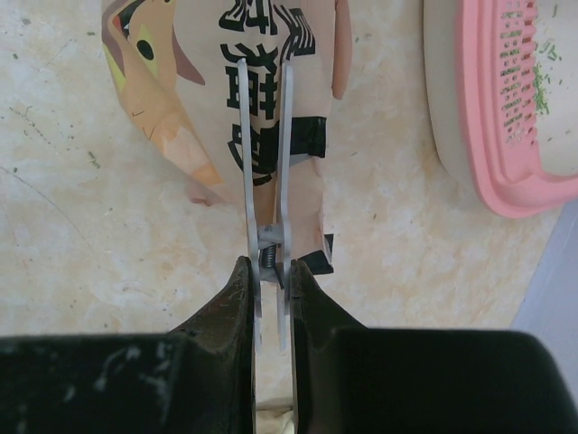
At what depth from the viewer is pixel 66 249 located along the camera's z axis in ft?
0.931

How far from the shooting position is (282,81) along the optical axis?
13.3cm

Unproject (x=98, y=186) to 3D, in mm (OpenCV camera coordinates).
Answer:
(-151, -26, 279)

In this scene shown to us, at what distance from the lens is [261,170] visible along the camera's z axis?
0.150m

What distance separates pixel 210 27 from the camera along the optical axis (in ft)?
0.431

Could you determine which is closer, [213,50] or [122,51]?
[213,50]

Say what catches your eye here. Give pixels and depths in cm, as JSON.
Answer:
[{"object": "metal spring clip", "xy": [284, 154], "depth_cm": 14.2}]

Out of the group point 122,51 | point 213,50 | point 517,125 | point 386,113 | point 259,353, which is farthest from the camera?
point 259,353

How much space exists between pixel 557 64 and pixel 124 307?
0.525m

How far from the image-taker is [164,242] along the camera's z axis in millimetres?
309

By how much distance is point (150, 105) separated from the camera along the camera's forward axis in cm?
18.7

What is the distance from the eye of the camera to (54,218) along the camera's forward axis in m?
0.275

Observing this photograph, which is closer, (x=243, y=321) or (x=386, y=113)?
(x=243, y=321)

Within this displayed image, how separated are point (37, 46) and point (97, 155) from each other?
0.081 metres

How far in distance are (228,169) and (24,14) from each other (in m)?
0.200

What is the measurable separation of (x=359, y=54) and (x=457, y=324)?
0.365m

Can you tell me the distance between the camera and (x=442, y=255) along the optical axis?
427mm

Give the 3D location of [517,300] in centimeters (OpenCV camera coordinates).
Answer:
(32.7, 11.6, 50.2)
